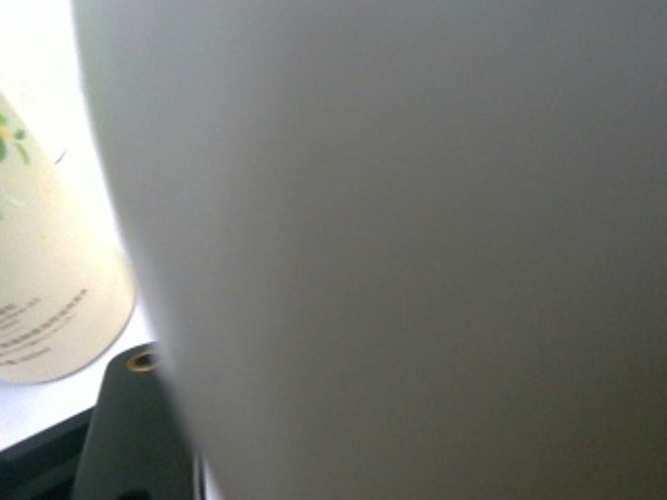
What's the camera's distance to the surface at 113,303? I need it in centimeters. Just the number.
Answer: 21.4
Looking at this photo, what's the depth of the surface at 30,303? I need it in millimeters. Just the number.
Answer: 175
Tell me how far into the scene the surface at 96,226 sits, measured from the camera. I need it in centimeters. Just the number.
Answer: 20.5
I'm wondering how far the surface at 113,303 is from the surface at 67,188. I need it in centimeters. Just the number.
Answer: 5.7
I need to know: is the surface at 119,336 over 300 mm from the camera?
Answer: Nope.
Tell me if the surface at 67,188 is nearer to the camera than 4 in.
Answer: Nope.
